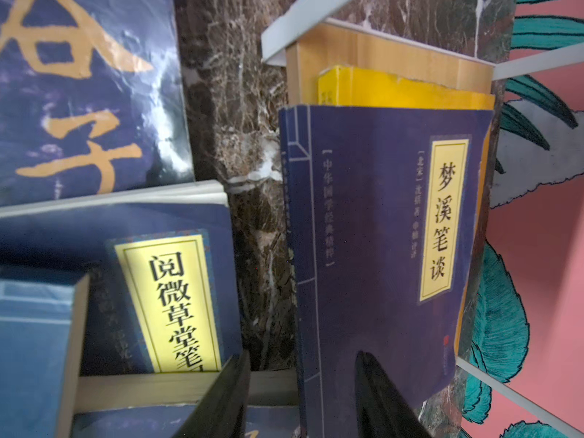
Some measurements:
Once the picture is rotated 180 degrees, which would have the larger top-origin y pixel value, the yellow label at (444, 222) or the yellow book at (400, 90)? the yellow book
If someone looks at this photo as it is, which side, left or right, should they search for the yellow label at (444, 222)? right
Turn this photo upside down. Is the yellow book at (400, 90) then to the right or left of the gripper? left
